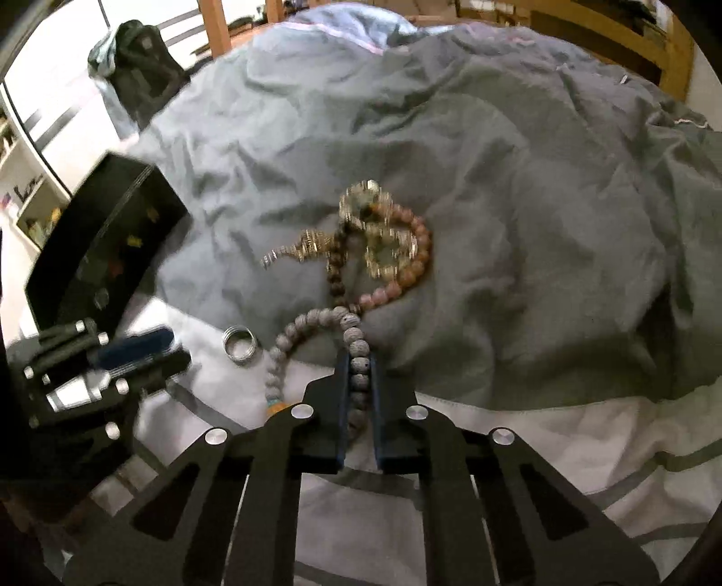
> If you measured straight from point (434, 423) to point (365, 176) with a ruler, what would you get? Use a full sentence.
The estimated distance from point (365, 176) to point (434, 423) is 0.154 m.
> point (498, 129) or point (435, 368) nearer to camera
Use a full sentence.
Comparing point (498, 129) with point (435, 368), the nearer to the camera is point (435, 368).
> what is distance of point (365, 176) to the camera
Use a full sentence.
The depth of point (365, 176) is 0.174 m.
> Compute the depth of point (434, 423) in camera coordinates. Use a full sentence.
Relative to the camera, point (434, 423) sits at a depth of 0.072 m.
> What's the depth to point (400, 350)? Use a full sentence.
Along the camera's viewing axis, point (400, 350) is 0.123 m out.
